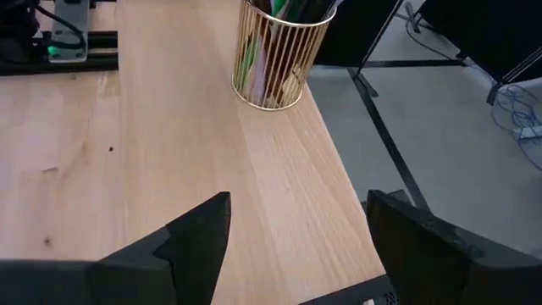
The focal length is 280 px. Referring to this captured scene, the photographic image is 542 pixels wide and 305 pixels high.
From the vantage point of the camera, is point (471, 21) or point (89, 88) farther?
point (471, 21)

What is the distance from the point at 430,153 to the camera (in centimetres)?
163.4

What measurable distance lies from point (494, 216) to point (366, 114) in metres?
0.888

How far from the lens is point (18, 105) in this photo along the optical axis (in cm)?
39.5

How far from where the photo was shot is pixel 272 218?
0.226 meters

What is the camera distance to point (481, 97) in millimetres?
2031

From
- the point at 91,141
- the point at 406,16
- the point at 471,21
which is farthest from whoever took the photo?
the point at 406,16

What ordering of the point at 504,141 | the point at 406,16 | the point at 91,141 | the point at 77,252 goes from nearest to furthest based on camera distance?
the point at 77,252
the point at 91,141
the point at 504,141
the point at 406,16

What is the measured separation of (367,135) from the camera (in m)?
1.606

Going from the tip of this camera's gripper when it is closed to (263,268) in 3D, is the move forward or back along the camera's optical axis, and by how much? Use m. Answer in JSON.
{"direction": "forward", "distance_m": 0.096}

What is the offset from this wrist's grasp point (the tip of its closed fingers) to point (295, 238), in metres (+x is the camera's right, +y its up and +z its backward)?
(0.008, -0.049, -0.112)

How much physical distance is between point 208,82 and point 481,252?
0.896ft

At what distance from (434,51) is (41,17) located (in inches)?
100.60

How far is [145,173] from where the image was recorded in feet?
0.740

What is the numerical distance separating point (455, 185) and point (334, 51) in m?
1.060

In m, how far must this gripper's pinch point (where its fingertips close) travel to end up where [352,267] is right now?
0.141

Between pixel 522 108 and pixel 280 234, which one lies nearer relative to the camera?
pixel 280 234

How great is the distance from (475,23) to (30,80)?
107.19 inches

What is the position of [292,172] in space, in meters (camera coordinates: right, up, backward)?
(0.018, -0.017, -0.252)

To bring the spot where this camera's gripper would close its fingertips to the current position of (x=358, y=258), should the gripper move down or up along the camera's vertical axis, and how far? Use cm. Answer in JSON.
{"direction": "down", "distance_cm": 6.7}

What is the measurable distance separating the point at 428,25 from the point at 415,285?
294.6cm

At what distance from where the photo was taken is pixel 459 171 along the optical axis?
160.6 centimetres

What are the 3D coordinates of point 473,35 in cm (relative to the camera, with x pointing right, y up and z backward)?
(158.5, 94.0, -214.3)

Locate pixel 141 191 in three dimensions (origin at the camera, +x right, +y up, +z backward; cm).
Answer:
(-10.4, -3.0, -21.8)

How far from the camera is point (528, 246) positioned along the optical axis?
142.2 cm

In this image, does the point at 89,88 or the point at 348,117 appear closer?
the point at 89,88

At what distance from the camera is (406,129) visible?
1700 mm
